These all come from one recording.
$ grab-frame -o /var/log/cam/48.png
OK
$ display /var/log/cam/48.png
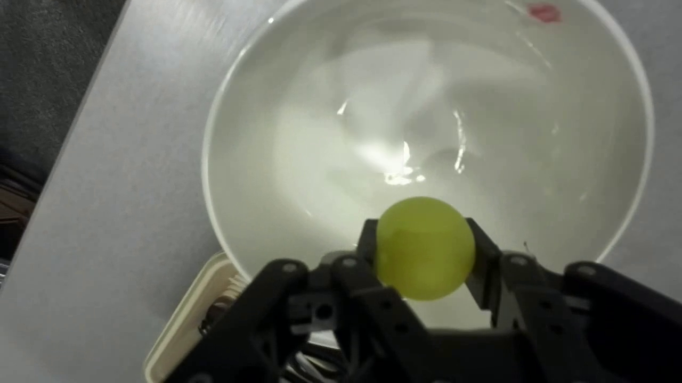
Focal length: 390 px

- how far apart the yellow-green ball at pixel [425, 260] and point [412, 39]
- Approximately 103mm.
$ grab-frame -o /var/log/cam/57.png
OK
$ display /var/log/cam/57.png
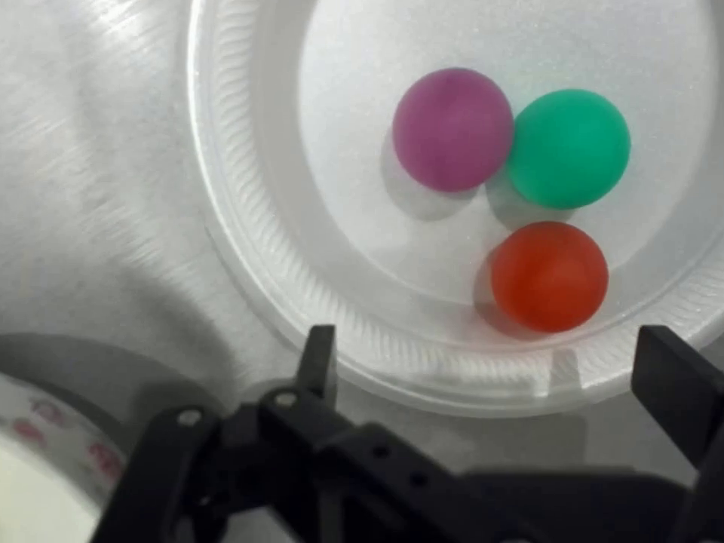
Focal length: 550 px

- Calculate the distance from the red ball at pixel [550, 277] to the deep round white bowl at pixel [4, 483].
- Approximately 212mm.
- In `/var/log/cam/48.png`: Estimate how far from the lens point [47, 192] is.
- Approximately 251mm.
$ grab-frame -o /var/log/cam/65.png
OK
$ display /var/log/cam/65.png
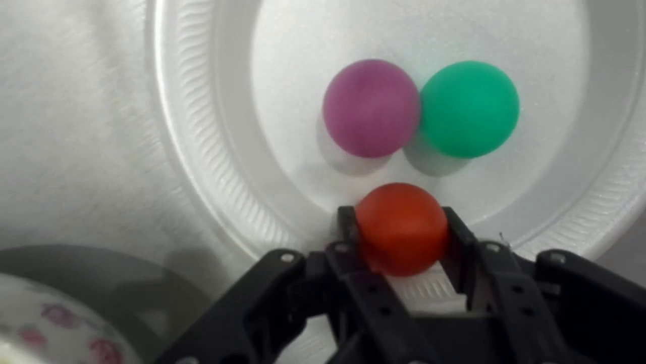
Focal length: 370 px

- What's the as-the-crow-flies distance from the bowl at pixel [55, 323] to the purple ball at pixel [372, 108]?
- Approximately 131mm.
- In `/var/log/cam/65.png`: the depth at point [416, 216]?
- Approximately 142mm.
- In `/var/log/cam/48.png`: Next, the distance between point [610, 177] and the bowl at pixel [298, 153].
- Approximately 144mm.
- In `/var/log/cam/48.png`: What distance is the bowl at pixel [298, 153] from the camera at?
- Approximately 209mm.
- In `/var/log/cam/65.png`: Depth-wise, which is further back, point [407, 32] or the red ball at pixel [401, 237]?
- Point [407, 32].
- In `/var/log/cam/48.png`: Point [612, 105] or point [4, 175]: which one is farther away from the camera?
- Point [4, 175].
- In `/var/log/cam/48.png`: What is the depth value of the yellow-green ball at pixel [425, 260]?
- Approximately 144mm.
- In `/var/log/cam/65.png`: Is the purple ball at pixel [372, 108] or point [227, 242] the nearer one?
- The purple ball at pixel [372, 108].
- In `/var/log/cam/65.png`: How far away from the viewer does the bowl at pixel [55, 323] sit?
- Approximately 126mm.
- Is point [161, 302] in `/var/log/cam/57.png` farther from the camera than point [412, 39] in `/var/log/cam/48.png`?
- Yes.
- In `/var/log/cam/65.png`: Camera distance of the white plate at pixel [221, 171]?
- Approximately 159mm.
